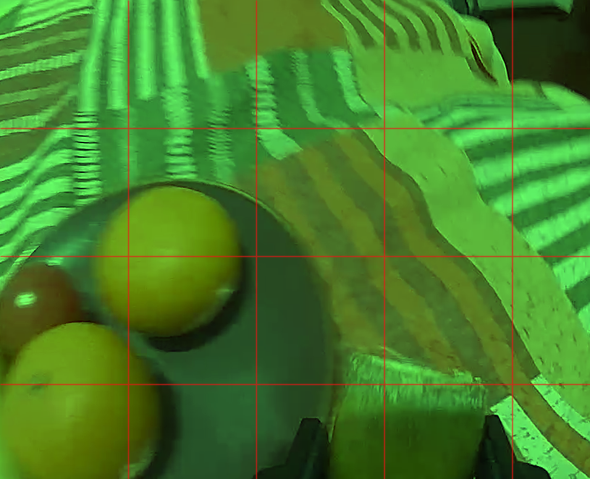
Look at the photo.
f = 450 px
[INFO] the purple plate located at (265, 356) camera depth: 17.7 centimetres
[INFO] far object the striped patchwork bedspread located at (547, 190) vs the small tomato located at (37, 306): the striped patchwork bedspread
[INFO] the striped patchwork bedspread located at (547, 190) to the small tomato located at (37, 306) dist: 26.2 centimetres
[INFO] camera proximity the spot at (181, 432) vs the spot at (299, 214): the spot at (181, 432)
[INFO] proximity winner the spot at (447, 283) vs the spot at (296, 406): the spot at (296, 406)
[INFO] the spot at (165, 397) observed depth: 17.6 centimetres
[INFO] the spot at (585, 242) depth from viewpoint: 19.2 centimetres
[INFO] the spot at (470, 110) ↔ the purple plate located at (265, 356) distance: 18.5 centimetres
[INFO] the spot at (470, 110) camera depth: 24.7 centimetres
